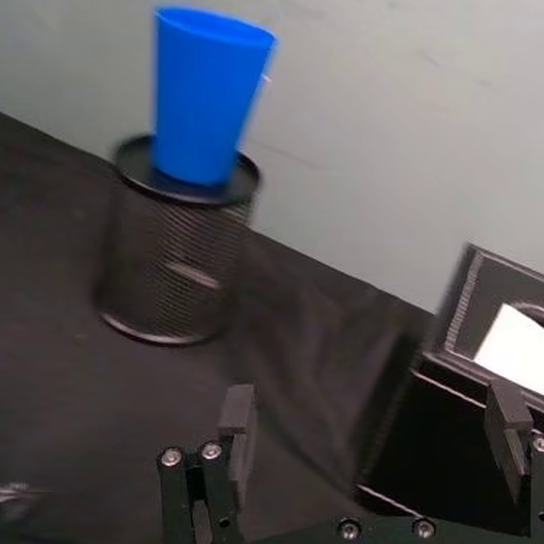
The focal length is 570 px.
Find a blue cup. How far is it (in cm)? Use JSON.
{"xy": [211, 55], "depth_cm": 27.0}
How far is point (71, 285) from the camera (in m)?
0.35
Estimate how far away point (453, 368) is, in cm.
23.1
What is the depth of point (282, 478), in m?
0.27
